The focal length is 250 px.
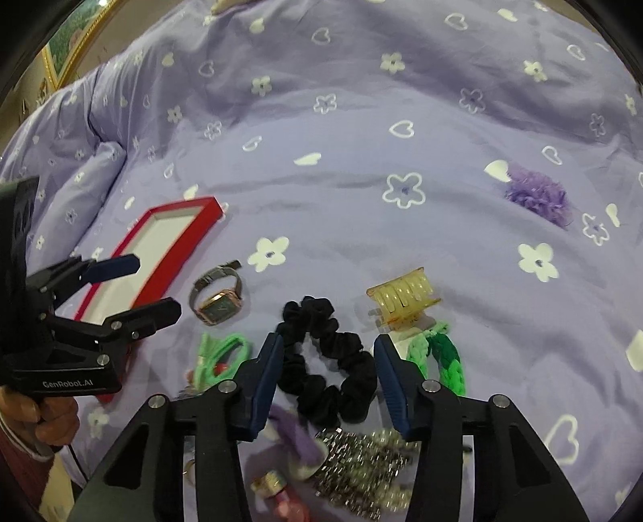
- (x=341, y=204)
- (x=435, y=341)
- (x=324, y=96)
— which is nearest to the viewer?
(x=435, y=341)

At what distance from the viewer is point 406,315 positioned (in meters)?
0.145

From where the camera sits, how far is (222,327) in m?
0.194

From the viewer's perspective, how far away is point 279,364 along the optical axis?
0.104 meters

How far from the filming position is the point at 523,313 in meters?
0.135

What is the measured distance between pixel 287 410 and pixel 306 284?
0.099 meters

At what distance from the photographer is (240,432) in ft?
0.204

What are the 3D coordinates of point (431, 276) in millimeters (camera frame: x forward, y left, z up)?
(176, -79, -1)

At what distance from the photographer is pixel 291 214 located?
0.838 ft

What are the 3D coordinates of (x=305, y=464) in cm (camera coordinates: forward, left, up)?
(11.0, 1.2, -10.7)

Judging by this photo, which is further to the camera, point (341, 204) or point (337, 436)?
point (341, 204)

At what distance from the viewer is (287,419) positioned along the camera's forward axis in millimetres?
129

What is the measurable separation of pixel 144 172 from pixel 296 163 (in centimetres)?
49.8

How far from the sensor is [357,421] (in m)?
0.129

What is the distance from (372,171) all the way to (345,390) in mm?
227

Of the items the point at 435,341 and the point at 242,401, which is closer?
the point at 242,401

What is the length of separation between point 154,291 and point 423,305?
10.39 inches

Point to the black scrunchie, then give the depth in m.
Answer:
[326,361], 0.159 m

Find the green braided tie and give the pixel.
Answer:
[446, 357]
